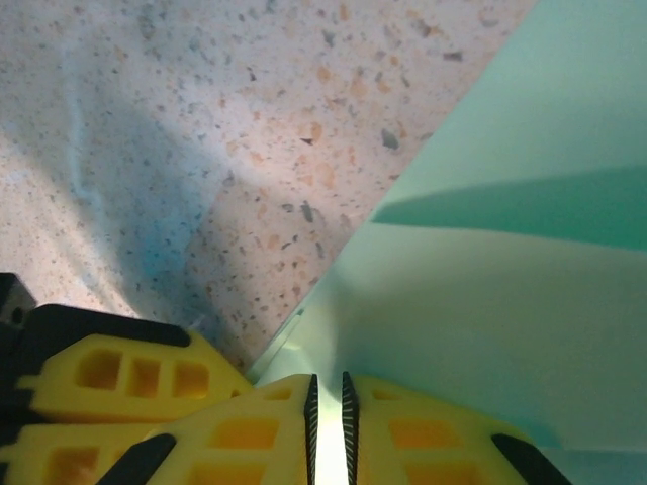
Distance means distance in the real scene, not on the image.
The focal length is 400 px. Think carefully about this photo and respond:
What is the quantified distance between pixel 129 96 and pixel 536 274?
0.407ft

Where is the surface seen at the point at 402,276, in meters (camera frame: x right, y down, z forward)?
(0.016, 0.006, 0.081)

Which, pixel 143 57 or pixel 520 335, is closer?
pixel 520 335

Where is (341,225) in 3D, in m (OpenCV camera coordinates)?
(0.004, -0.005, 0.088)

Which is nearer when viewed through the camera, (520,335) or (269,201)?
(520,335)

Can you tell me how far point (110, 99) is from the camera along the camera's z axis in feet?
0.429

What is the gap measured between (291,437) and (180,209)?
0.276ft

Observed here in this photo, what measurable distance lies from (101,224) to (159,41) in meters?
0.084

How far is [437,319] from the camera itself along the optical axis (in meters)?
0.079

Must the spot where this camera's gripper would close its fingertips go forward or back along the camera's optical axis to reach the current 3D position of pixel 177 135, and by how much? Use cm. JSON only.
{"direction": "forward", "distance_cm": 2.1}

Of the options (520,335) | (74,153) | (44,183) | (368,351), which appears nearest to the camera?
(520,335)

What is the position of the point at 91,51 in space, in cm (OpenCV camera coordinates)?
(-7.8, -6.5, 13.0)

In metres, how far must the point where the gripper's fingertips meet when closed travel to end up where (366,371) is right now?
0.010

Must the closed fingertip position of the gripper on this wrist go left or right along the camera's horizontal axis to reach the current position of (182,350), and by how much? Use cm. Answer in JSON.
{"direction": "left", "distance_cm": 4.1}

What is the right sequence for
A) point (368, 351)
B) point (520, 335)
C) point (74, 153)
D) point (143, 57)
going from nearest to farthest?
point (520, 335) → point (368, 351) → point (143, 57) → point (74, 153)

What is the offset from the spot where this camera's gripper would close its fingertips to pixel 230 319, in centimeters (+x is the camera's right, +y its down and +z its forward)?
(-3.1, -1.2, 3.0)

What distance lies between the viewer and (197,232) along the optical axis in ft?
0.398

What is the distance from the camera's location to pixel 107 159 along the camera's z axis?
14.3 cm

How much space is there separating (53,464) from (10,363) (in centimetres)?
2.5

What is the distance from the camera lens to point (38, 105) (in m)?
0.166

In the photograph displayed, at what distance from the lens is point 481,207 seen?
0.068 meters

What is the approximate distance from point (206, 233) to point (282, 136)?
43mm

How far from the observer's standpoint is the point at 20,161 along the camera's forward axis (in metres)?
0.198

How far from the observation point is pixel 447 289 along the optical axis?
0.076 m

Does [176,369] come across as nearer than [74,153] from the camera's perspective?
Yes

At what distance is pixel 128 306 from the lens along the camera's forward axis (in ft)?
0.546

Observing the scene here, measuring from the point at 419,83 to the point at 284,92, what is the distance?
0.104 feet
